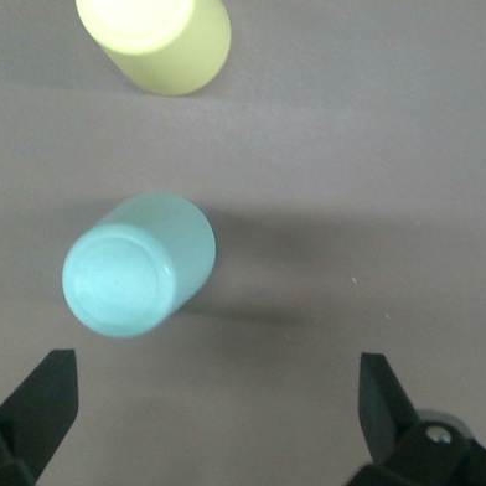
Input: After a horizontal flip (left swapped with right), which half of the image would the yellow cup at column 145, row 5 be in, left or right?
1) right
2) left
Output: 1) right
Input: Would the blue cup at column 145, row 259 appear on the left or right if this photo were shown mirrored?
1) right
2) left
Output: 1) right
